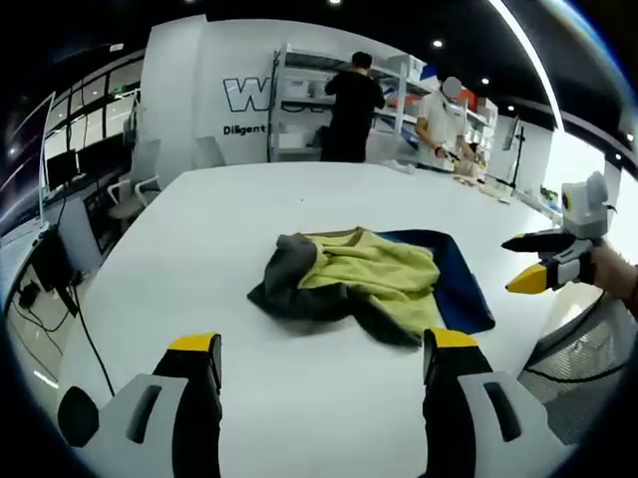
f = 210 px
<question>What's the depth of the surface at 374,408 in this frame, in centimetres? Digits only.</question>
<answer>13.9</answer>
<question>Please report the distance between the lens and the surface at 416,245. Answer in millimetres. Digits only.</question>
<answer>344</answer>
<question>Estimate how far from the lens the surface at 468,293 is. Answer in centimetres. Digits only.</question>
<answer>24.8</answer>
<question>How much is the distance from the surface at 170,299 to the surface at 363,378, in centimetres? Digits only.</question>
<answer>25.5</answer>
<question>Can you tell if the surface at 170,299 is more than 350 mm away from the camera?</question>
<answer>No.</answer>
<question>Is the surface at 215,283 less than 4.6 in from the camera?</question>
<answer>No.</answer>
